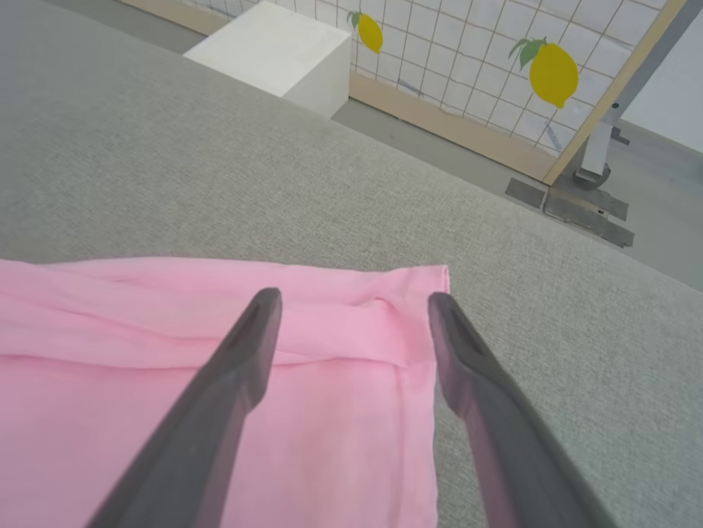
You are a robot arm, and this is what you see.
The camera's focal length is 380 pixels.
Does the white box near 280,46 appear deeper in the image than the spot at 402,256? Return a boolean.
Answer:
true
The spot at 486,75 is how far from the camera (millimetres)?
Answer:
Looks like 654 millimetres.
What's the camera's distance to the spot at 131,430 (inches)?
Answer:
The spot at 131,430 sits about 5.9 inches away.
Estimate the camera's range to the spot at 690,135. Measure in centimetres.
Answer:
Estimated at 68.5 centimetres.
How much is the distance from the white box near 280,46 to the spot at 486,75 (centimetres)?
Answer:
Roughly 37.8 centimetres.
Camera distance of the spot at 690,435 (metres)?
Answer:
Approximately 0.189 metres.
